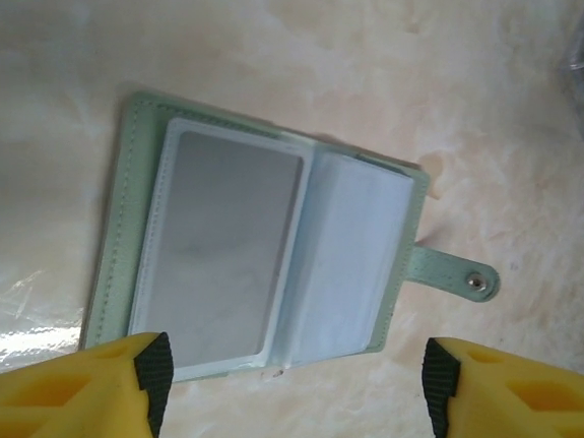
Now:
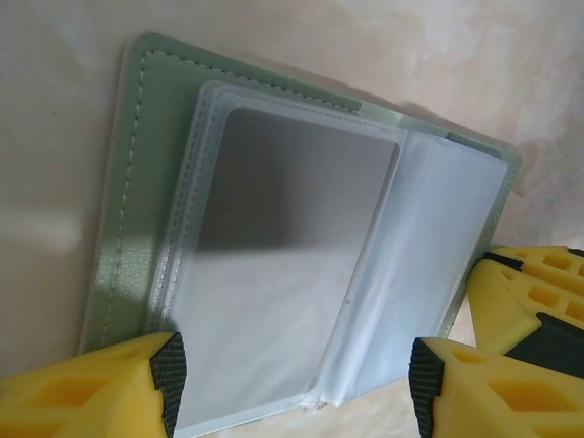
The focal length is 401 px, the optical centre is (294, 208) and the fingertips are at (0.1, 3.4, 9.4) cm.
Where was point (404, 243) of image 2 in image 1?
[324, 237]
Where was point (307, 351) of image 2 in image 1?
[252, 315]
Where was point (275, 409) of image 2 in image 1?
[231, 365]
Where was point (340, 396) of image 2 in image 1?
[287, 358]
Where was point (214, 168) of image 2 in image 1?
[172, 175]
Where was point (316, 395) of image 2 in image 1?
[266, 356]
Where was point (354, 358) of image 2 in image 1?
[297, 331]
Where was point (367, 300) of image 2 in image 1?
[301, 283]
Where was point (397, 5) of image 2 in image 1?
[290, 61]
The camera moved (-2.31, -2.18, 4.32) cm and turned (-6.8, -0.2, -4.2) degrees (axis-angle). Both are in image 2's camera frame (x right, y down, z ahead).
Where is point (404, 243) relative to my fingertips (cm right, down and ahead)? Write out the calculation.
Match in image 1: (324, 237)
Lens distortion: small
Corrected for the turn = (324, 237) rotated by (6.8, 0.2, 4.2) degrees = (325, 192)
Shift in x = 325 − 404 = -79 px
Pixels from centre = 325 − 294 = 31 px
Depth = (focal length × move right − pixels from centre × move ahead) ÷ shift = (401 × (-2.31) − 31 × 4.32) ÷ (-79) = (-926.31 − 133.92) ÷ (-79) = -1060.23 ÷ (-79) = 13.4 cm
Right of the camera = (x − centre x) × depth ÷ focal length = (404 − 294) × 13.4 ÷ 401 = 3.7 cm
Down from the camera = (y − centre y) × depth ÷ focal length = (243 − 208) × 13.4 ÷ 401 = 1.2 cm
From the fingertips = (right, down, depth) − fingertips = (3.7, 1.2, 13.4) − (0.1, 3.4, 9.4) = (3.6, -2.2, 4.0) cm
Between the fingers? no
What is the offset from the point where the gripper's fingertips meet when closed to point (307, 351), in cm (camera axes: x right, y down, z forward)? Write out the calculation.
Match in image 1: (252, 315)
Lens distortion: small
Corrected for the turn = (252, 315) rotated by (6.8, 0.2, 4.2) degrees = (249, 262)
Shift in y = 262 − 351 = -89 px
Pixels from centre = 262 − 208 = 54 px
Depth = (focal length × move down − pixels from centre × move ahead) ÷ shift = (401 × (-2.18) − 54 × 4.32) ÷ (-89) = (-874.18 − 233.28) ÷ (-89) = -1107.46 ÷ (-89) = 12.4 cm
Right of the camera = (x − centre x) × depth ÷ focal length = (307 − 294) × 12.4 ÷ 401 = 0.4 cm
Down from the camera = (y − centre y) × depth ÷ focal length = (351 − 208) × 12.4 ÷ 401 = 4.4 cm
From the fingertips = (right, down, depth) − fingertips = (0.4, 4.4, 12.4) − (0.1, 3.4, 9.4) = (0.3, 1.0, 3.0) cm
Between the fingers? no
